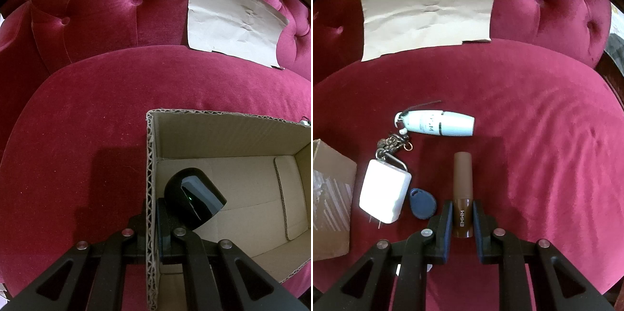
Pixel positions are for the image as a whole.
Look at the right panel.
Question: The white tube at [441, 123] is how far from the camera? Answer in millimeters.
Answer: 140 millimeters

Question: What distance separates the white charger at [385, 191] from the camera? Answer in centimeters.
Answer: 11 centimeters

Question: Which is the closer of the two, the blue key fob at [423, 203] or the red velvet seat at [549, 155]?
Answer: The blue key fob

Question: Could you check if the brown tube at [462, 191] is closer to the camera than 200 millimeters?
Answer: Yes

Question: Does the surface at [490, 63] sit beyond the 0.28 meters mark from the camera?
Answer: No

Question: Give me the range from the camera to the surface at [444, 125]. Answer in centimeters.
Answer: 14 centimeters

